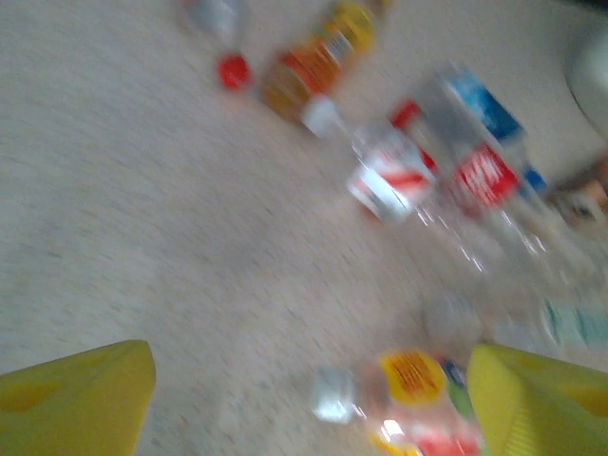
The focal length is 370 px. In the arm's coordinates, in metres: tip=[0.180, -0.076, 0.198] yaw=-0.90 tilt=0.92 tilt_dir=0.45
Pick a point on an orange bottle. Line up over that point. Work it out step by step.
Orange bottle: at (307, 68)
Going straight down, the gripper lands at: (233, 380)
Gap right in the image ≈ 0.035 m
Gap up in the image ≈ 0.250 m
Image right, in the arm's axes = (cos(yaw), sin(yaw)) = (cos(-0.90), sin(-0.90)) = (0.622, -0.783)
Image up, in the arm's axes = (-sin(yaw), cos(yaw)) = (0.783, 0.622)
Move = gap right × image right + gap up × image up = 0.035 × (0.622, -0.783) + 0.250 × (0.783, 0.622) = (0.218, 0.128) m
Target = tip + move = (0.180, -0.076) + (0.218, 0.128) = (0.398, 0.052) m
Distance to move = √(0.218² + 0.128²) = 0.253 m
Lined up before the move (within 0.02 m)? 0.253 ≥ 0.02, so no
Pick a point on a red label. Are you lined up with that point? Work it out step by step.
Red label: at (484, 180)
Going straight down, the gripper lands at: (233, 380)
Gap right in the image ≈ 0.199 m
Gap up in the image ≈ 0.166 m
Image right, in the arm's axes = (cos(yaw), sin(yaw)) = (cos(-0.90), sin(-0.90)) = (0.622, -0.783)
Image up, in the arm's axes = (-sin(yaw), cos(yaw)) = (0.783, 0.622)
Move = gap right × image right + gap up × image up = 0.199 × (0.622, -0.783) + 0.166 × (0.783, 0.622) = (0.254, -0.053) m
Target = tip + move = (0.180, -0.076) + (0.254, -0.053) = (0.434, -0.129) m
Distance to move = √(0.254² + (-0.053)²) = 0.259 m
Lined up (within 0.02 m)? 0.259 ≥ 0.02, so no
